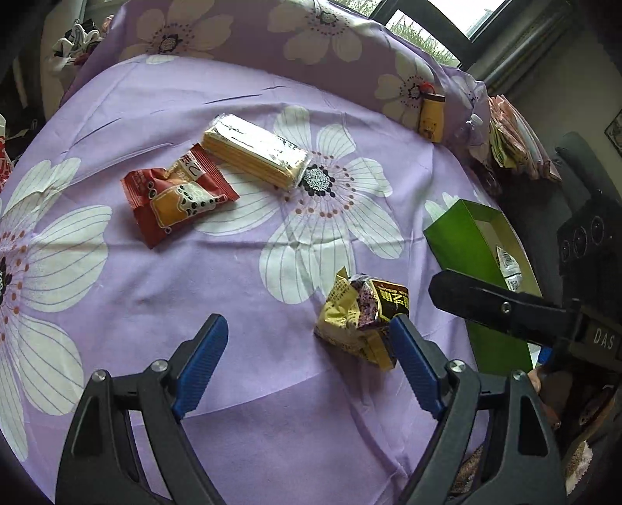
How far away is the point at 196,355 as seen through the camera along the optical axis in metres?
0.076

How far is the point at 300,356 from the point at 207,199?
129 mm

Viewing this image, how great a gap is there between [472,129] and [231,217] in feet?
2.360

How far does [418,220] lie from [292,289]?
210 mm

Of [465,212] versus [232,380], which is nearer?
[232,380]

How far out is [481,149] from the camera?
0.595 m

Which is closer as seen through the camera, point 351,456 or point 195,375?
point 195,375

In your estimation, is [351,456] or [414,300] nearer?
[351,456]

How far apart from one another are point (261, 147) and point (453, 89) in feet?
2.224

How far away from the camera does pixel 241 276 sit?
160 millimetres

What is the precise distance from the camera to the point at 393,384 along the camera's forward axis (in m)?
0.162

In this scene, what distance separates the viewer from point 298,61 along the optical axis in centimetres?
37.3

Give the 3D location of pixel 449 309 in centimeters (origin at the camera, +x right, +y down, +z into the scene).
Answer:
(6.4, 2.5, 9.5)

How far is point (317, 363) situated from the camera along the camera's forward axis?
15.0cm

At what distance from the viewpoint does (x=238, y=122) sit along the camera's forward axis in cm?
21.1

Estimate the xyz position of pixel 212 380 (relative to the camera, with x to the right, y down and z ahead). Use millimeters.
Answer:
(-58, 74, 117)

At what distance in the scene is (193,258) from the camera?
0.489 feet
